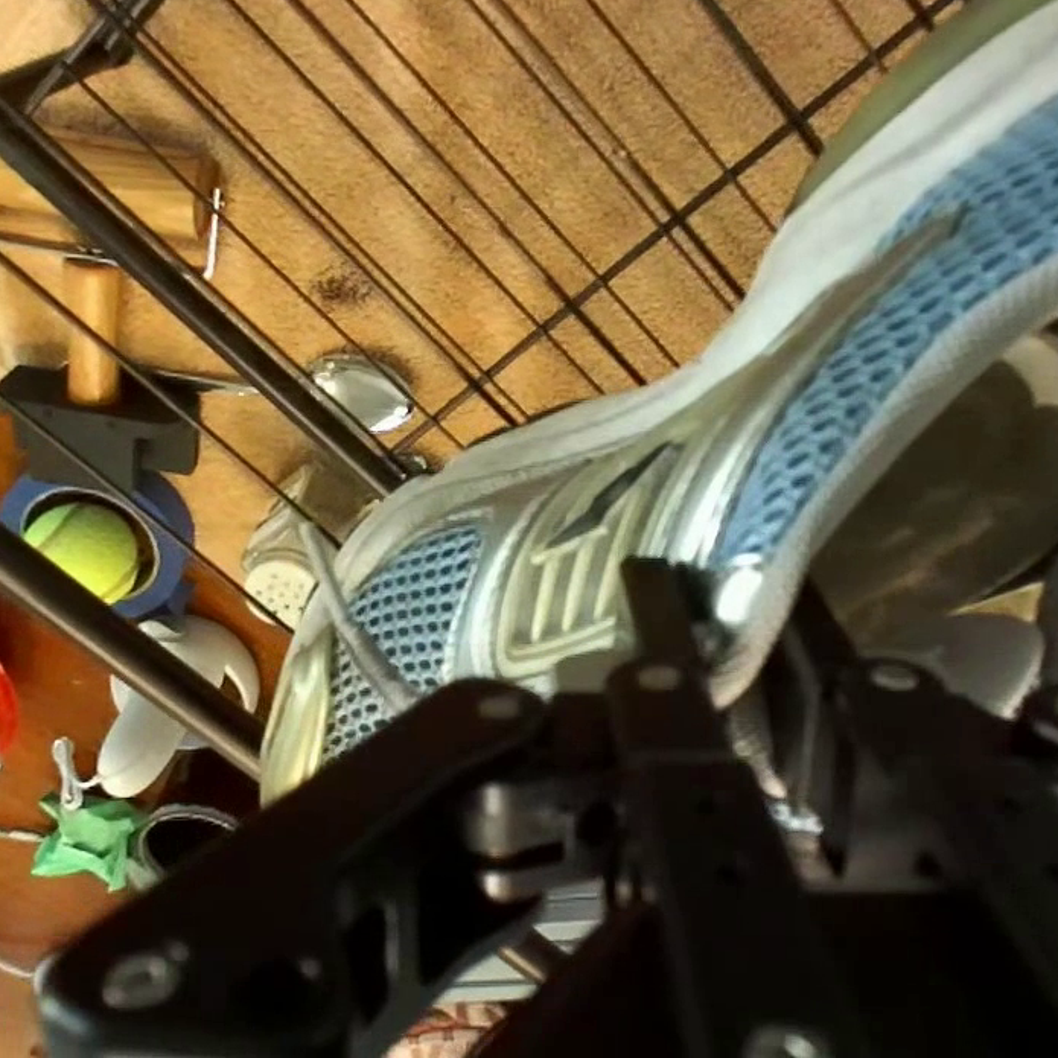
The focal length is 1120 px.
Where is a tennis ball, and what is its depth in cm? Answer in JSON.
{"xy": [84, 538], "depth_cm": 62.7}
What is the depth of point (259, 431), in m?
0.616
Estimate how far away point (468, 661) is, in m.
0.181
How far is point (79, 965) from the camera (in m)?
0.084
